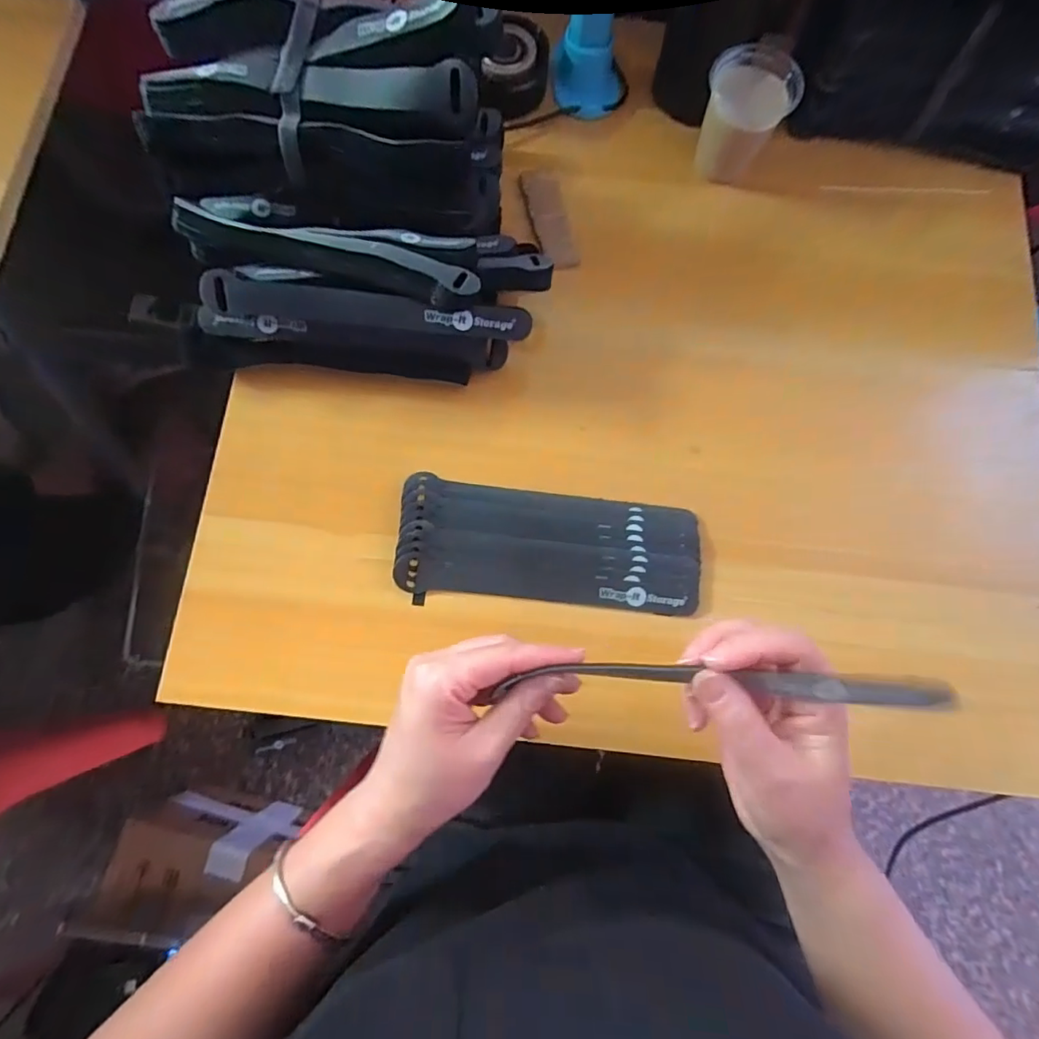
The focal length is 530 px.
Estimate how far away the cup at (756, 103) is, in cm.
41.0
